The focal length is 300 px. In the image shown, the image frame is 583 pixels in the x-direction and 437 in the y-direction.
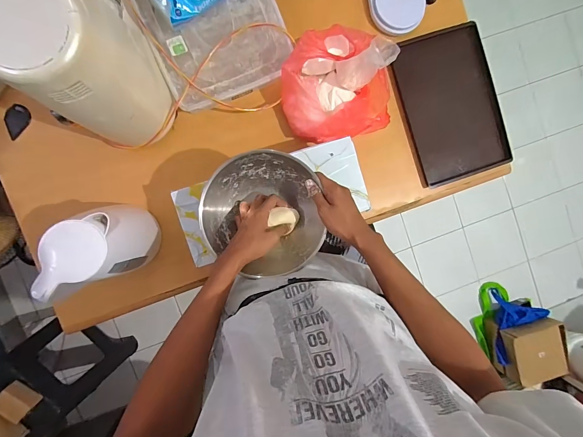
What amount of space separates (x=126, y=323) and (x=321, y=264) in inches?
51.54

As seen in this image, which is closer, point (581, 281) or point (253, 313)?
point (253, 313)

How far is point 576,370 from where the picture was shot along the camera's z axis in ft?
4.895

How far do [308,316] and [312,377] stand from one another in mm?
87

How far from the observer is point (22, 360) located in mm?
1091

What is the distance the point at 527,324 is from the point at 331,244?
149.8cm

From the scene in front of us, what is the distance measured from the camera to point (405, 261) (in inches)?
61.93

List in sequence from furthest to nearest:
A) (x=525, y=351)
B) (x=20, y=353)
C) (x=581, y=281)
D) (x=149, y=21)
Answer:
(x=581, y=281) → (x=525, y=351) → (x=20, y=353) → (x=149, y=21)

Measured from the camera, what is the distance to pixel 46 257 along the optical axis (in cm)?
49.8

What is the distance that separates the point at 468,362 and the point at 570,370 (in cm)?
173.1

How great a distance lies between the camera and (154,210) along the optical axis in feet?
2.444

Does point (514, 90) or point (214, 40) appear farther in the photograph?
point (514, 90)

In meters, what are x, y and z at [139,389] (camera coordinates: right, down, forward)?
(-0.183, 0.207, 0.365)

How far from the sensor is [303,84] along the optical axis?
0.610 m

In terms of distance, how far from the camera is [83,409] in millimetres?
1423

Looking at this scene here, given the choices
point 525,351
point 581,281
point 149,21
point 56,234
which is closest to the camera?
point 56,234

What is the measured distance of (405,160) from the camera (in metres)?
0.763

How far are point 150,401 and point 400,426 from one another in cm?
30.0

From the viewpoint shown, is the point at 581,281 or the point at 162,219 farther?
the point at 581,281

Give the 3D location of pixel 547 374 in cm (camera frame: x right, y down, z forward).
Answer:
(124.6, 76.2, 144.8)

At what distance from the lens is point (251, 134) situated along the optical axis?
0.758 metres

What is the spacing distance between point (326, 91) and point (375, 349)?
603 mm

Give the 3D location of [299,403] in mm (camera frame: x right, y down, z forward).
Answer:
(7, 150, 244)
